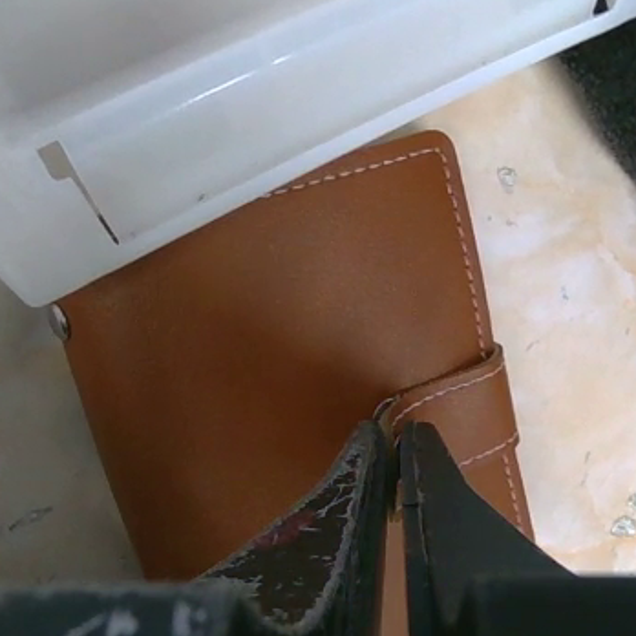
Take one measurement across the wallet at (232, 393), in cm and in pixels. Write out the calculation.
Real span ≈ 7.8 cm
Endpoints: (89, 428), (491, 330)
Apparent span = √((491 - 89)² + (428 - 330)²) = 414 px
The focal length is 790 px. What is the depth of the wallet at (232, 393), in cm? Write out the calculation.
Depth = focal length × real span / apparent span = 790 × 7.8 / 414 = 14.9 cm
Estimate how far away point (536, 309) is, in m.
0.181
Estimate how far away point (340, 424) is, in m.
0.152
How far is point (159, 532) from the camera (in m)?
0.148
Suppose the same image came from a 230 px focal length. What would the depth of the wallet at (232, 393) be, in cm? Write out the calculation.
Depth = focal length × real span / apparent span = 230 × 7.8 / 414 = 4.3 cm
